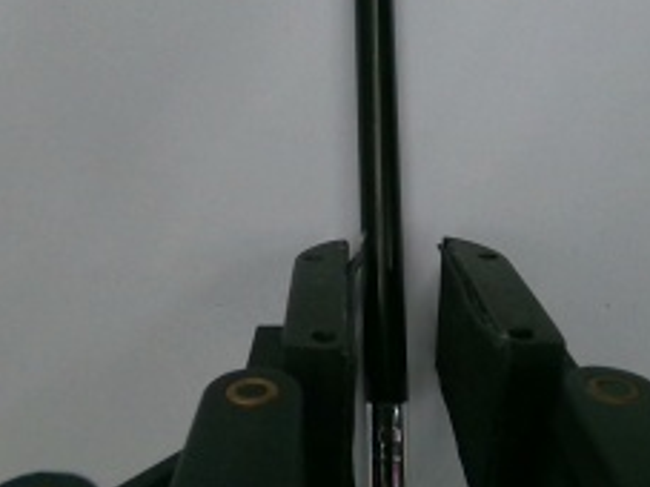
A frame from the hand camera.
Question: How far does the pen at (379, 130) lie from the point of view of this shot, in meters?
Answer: Approximately 0.113 meters

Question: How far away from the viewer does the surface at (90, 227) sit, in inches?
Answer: Approximately 4.5 inches

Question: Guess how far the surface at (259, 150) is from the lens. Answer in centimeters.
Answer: Approximately 11.5 centimeters

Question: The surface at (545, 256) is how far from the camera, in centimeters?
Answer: Approximately 11.0 centimeters

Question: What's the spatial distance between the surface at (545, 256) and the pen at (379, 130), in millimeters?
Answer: Approximately 37 millimeters

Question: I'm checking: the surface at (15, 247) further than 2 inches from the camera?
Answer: Yes

